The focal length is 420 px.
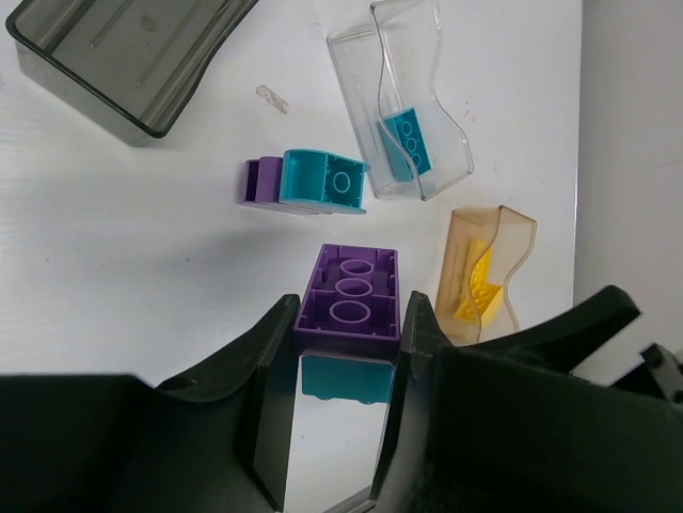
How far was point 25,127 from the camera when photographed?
9.57 inches

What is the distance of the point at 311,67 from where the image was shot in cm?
35.8

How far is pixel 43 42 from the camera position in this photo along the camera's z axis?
0.244 m

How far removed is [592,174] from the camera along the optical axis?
72.2 centimetres

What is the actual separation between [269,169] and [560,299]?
1.904 ft

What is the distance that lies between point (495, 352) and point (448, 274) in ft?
0.909

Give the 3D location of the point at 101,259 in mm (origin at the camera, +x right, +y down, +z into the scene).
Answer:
(-157, -1, 272)

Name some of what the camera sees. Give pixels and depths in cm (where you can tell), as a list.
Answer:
- purple lego (351, 299): 13.9 cm
- clear container (400, 96)
- amber container (487, 273): 50.9 cm
- teal lego (410, 138): 40.2 cm

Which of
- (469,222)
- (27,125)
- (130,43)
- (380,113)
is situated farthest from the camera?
(469,222)

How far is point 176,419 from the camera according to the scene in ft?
0.151

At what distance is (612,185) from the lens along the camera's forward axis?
2.296 feet

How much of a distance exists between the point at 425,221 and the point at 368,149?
0.356ft

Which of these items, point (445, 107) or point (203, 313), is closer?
point (203, 313)

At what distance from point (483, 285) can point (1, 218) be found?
0.449 metres

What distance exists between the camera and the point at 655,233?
658mm

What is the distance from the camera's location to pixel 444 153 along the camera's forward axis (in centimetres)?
47.2

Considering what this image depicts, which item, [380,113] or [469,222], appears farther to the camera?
[469,222]

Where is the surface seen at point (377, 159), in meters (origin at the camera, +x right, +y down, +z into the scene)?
(0.035, -0.098, 0.411)
